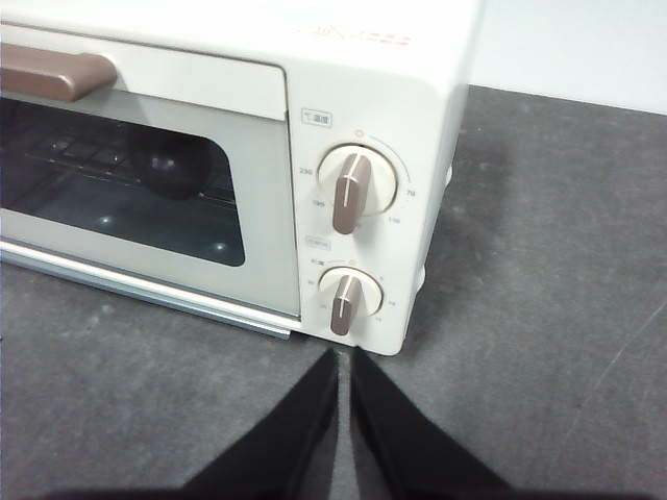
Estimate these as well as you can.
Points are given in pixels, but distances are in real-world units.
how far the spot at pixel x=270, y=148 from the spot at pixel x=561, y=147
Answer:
approx. 426 millimeters
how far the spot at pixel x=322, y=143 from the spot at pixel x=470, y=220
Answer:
approx. 265 millimeters
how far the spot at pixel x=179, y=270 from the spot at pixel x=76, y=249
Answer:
approx. 84 millimeters
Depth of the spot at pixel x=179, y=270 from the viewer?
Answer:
approx. 305 millimeters
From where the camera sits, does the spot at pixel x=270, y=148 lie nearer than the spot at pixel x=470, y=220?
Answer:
yes
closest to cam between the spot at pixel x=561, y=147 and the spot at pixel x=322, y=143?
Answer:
the spot at pixel x=322, y=143
